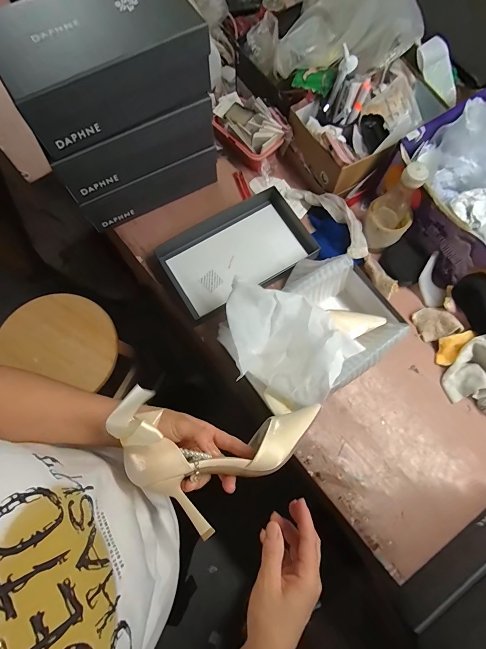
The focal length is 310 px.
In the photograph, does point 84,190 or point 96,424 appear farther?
point 84,190

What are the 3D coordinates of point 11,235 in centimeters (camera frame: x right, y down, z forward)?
(-95.4, -35.7, 136.0)

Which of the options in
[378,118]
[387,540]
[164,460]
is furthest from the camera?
[378,118]

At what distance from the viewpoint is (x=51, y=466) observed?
0.832 feet

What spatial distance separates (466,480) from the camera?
55.4 cm

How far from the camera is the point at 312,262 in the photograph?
63.8cm

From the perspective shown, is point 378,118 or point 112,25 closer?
point 112,25

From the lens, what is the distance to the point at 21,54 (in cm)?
50.2

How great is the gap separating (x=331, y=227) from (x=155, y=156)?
0.377 metres

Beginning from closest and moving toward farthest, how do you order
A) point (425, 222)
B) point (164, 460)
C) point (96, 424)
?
point (164, 460), point (96, 424), point (425, 222)

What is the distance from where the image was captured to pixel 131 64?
0.487 metres

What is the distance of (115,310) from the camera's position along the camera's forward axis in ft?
4.579

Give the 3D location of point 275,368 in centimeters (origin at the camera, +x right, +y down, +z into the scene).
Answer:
(5.7, 8.0, 54.6)

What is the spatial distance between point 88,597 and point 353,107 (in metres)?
0.859

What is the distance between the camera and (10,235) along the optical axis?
1362 mm

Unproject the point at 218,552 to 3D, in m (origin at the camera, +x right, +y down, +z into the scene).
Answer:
(-0.089, 0.852, 1.094)

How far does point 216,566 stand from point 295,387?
0.974 m

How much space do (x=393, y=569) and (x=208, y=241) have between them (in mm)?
728

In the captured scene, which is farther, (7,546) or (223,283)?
(223,283)

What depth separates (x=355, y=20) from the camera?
64.9cm

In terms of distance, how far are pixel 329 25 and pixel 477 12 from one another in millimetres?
280

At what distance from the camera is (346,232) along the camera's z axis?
677 millimetres

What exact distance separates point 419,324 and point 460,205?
0.223 m
